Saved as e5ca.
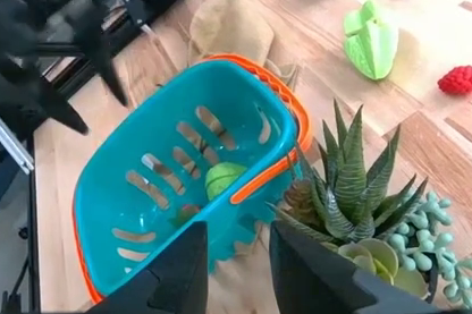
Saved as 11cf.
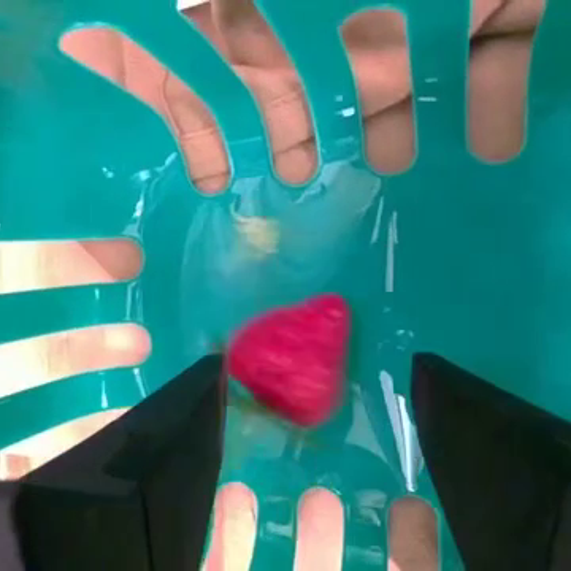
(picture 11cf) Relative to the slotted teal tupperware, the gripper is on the left.
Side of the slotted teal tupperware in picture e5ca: left.
